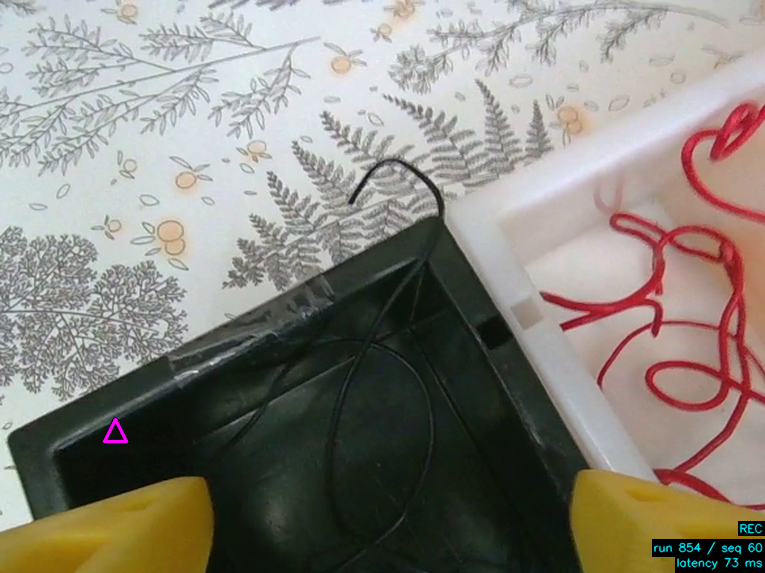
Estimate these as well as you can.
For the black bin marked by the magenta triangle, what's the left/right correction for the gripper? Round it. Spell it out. Three inches to the left
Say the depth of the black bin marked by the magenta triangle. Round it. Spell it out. Five inches
